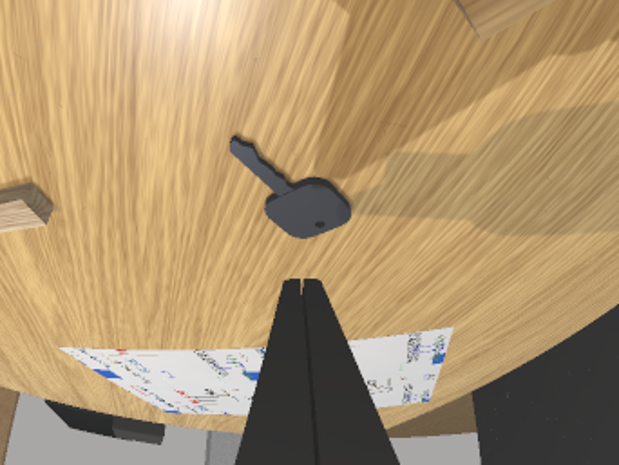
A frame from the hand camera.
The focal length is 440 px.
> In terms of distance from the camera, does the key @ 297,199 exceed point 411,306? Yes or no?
No
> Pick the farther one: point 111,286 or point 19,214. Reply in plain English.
Looks like point 111,286.
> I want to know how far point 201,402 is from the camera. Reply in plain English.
Somewhere near 42.1 cm.
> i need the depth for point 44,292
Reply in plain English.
Somewhere near 22.8 cm.
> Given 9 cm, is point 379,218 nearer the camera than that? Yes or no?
No
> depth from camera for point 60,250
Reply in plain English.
That's 19.0 cm.
